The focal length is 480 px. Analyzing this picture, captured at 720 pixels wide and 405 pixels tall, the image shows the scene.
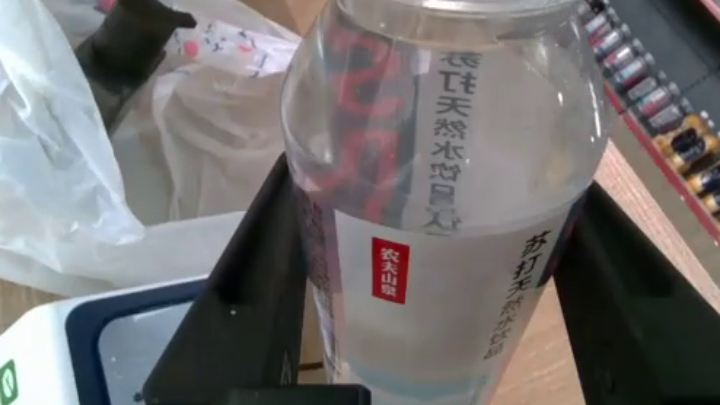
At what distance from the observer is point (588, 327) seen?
0.293ft

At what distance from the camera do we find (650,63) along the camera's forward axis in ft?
5.683

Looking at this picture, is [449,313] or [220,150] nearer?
[449,313]

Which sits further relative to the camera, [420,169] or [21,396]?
[21,396]

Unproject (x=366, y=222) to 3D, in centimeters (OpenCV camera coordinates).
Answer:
(0.1, 0.3, 8.1)

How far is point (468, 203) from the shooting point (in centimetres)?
7.6

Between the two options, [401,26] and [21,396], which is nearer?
[401,26]

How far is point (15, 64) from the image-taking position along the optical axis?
0.687ft

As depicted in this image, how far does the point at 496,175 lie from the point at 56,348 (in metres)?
0.210

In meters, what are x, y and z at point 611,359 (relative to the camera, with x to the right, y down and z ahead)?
(0.042, 0.026, 0.080)

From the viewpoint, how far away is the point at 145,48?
0.254 meters

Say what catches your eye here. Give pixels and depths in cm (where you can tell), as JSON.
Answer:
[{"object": "scanner", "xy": [89, 348], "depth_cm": 21.5}, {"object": "bag", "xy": [3, 139], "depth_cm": 21.6}, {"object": "water bottle", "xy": [448, 169]}]

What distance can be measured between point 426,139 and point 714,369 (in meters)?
0.052

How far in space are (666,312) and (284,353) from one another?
0.063m

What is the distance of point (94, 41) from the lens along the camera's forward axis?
0.849ft

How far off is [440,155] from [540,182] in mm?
18

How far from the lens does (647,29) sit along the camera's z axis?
1.934 metres

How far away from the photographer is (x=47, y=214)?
0.227 m
